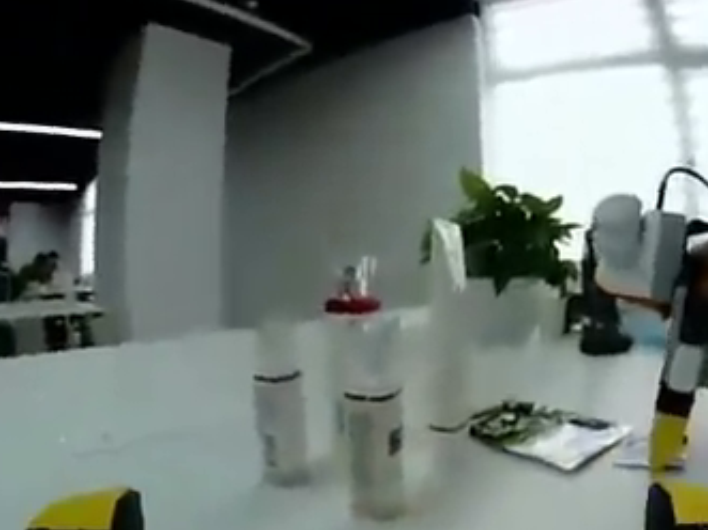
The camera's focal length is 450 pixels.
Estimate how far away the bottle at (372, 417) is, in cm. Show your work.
Actual size ≈ 3.5 cm
Edge pixels: (345, 417), (403, 417)
Apparent size = 403 - 345 = 58 px
Depth = focal length × actual size / apparent size = 450 × 3.5 / 58 = 27.2 cm
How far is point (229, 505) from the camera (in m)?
0.268
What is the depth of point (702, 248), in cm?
27.4
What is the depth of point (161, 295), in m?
2.526
